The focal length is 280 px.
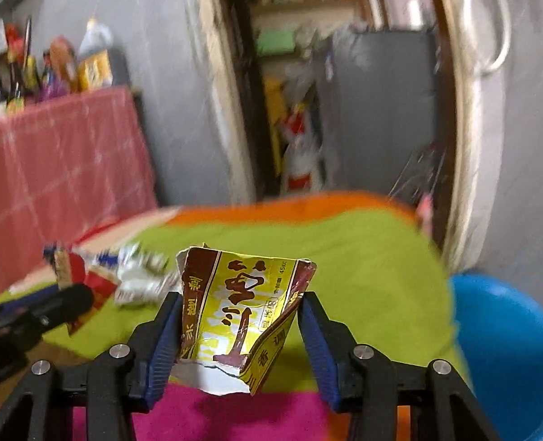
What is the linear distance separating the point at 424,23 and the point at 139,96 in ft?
3.701

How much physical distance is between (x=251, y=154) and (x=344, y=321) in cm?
71.4

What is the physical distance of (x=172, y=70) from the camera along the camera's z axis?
0.625m

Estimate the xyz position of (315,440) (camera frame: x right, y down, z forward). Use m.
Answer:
(0.025, 0.106, 0.103)

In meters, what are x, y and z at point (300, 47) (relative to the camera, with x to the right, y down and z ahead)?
(0.219, -1.105, 1.523)

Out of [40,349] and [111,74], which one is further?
[111,74]

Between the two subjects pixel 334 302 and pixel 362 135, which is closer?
pixel 334 302

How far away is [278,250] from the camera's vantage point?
0.914 feet

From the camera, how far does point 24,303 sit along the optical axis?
11.1 centimetres

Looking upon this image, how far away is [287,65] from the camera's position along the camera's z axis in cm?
158.1

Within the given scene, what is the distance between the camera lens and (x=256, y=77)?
1362 mm

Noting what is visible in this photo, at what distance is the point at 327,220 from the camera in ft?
1.000

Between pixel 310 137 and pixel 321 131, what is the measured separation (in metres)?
0.074

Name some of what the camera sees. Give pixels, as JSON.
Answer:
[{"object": "blue basin", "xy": [511, 353]}]

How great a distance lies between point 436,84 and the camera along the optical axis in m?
0.884

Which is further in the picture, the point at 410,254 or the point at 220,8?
the point at 220,8

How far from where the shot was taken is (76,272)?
13.9 centimetres

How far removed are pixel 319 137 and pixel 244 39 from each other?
717 mm
